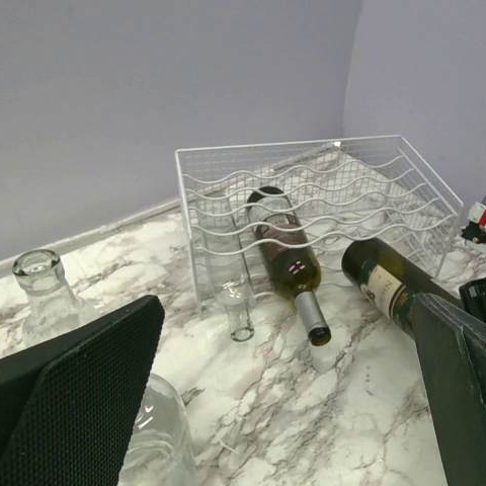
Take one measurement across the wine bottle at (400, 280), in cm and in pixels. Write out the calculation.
True size ≈ 7.0 cm
Endpoints: (378, 308), (414, 264)
Size in pixels = √((414 − 378)² + (308 − 264)²) = 57 px
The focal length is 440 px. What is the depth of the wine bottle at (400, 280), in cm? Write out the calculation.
Distance from the camera = focal length × true size ÷ size in pixels = 440 × 7.0 ÷ 57 = 54.0 cm
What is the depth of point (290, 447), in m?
0.478
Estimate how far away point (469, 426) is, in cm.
10.3
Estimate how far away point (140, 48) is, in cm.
61.1
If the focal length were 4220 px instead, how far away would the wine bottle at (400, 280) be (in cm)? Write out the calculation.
Distance from the camera = focal length × true size ÷ size in pixels = 4220 × 7.0 ÷ 57 = 518.2 cm
